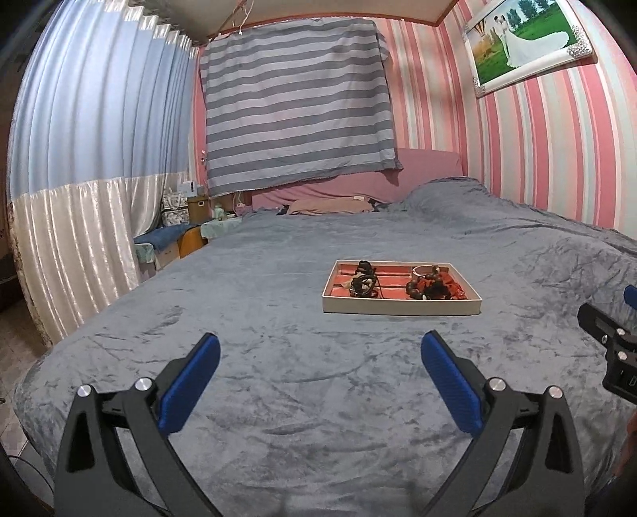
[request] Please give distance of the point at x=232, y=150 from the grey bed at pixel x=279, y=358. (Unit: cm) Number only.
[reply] 214.2
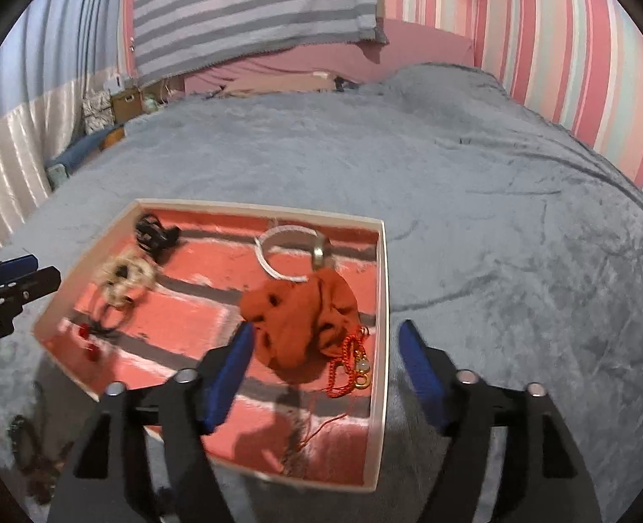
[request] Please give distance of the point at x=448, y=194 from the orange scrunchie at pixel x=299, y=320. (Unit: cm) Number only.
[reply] 33.5
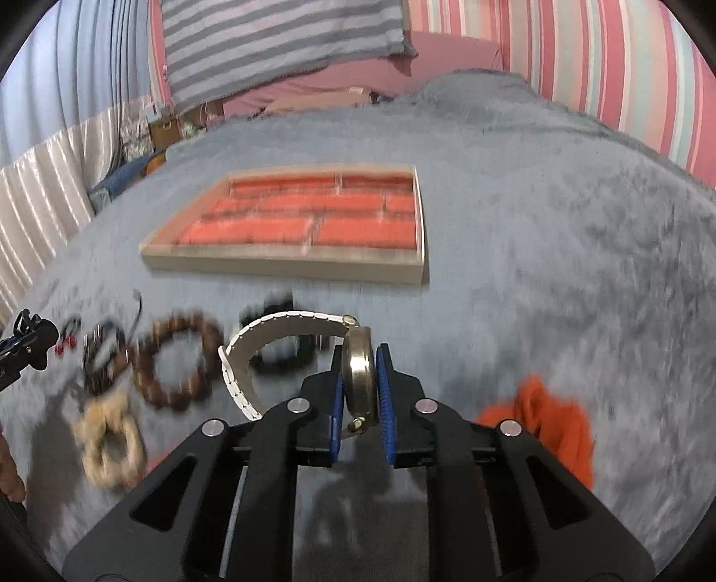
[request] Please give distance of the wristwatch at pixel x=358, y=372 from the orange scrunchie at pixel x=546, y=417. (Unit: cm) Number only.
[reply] 9.9
